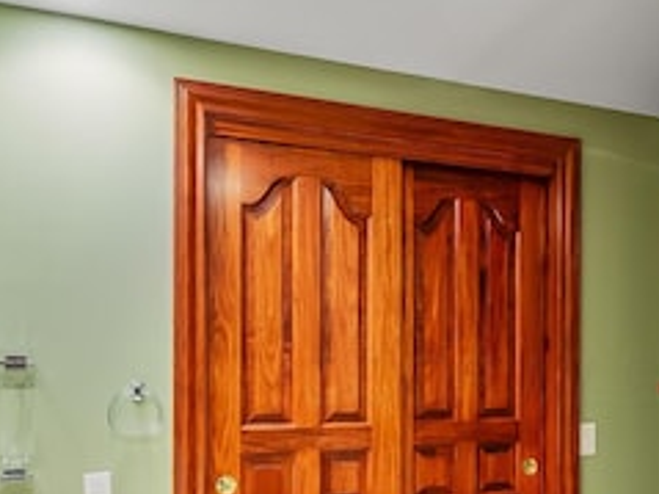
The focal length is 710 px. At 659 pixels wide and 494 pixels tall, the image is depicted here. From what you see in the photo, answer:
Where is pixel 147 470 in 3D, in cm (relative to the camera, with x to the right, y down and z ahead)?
(-54, 70, 227)

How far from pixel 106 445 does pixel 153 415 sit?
156 mm

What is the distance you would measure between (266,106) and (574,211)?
119 centimetres

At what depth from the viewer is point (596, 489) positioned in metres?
2.58

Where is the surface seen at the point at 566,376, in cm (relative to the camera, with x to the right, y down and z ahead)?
(92, 50, 261)

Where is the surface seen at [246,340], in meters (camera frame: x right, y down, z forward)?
(-0.26, 0.33, 2.48)

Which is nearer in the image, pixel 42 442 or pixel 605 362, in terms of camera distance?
pixel 42 442

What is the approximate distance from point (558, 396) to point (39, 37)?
2.04 metres

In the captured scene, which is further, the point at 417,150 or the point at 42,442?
the point at 417,150

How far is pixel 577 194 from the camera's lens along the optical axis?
2.75m

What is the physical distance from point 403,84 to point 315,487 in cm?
146

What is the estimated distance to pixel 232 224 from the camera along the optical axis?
253 centimetres

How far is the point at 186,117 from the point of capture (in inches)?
98.1

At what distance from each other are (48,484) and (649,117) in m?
2.55

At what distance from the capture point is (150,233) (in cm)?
242

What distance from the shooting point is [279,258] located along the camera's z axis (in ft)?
8.35

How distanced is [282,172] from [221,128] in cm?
23

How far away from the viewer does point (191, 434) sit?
7.61ft

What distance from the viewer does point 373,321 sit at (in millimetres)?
2557

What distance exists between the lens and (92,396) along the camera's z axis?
2.29m
